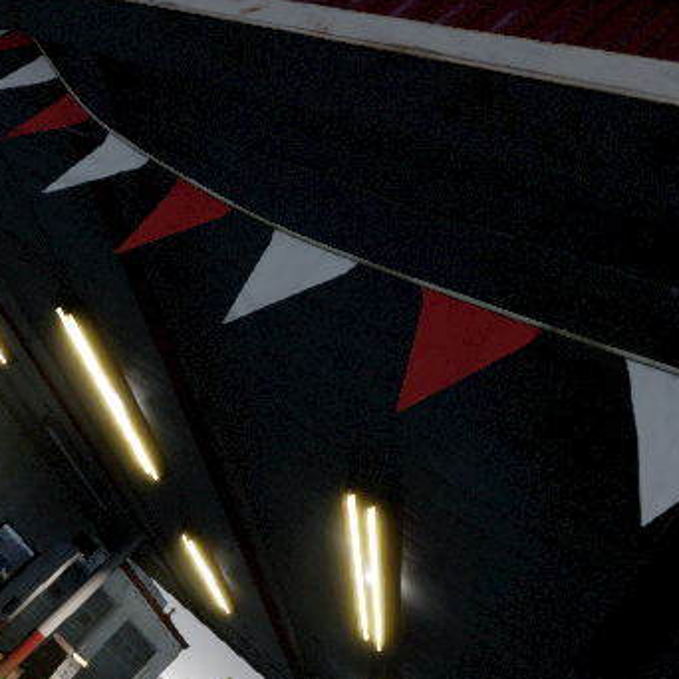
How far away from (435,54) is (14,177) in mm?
4416

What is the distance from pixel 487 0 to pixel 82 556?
18400 millimetres

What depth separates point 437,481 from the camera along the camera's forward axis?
3.91 m

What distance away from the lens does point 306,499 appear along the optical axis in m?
5.51

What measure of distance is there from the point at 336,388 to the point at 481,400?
108 centimetres

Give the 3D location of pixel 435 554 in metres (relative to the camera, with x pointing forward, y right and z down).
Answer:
(4.54, 0.70, 1.58)

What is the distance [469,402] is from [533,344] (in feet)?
1.92

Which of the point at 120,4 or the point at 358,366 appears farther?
the point at 358,366

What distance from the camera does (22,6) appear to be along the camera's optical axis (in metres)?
3.11

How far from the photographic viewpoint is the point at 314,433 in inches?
181

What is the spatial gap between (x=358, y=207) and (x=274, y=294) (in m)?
1.33

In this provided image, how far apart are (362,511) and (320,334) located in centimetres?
157

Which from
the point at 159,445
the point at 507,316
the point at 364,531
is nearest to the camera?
the point at 507,316

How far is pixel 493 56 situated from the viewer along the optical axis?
193 centimetres

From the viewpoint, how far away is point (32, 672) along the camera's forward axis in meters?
10.4

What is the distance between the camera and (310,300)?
361 centimetres

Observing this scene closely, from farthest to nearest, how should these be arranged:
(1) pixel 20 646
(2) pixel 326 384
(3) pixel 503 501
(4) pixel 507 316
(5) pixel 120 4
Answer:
1. (1) pixel 20 646
2. (2) pixel 326 384
3. (3) pixel 503 501
4. (5) pixel 120 4
5. (4) pixel 507 316

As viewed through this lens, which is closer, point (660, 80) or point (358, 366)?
point (660, 80)

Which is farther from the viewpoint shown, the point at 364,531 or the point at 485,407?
the point at 364,531

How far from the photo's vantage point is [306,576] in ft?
23.0

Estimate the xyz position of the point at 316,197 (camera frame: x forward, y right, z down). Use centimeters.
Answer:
(308, -12, -63)

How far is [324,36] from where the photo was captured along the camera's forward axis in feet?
7.10

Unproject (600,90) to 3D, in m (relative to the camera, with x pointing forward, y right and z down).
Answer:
(1.74, 0.62, -0.59)
